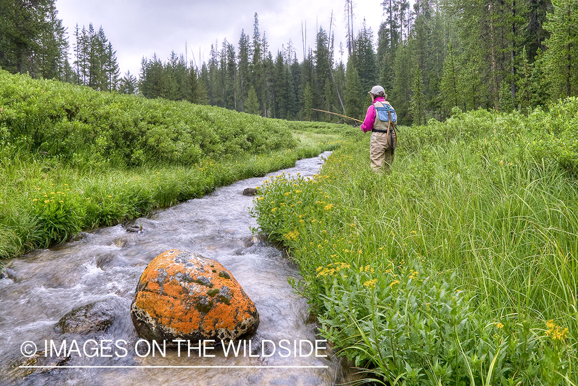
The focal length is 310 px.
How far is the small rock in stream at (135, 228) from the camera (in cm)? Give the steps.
Endpoints: (125, 228), (142, 228)
True size ≈ 33.3 cm
Apparent size = 142 − 125 = 17 px
Distance from the camera = focal length × true size / apparent size = 310 × 33.3 / 17 = 607.2 cm
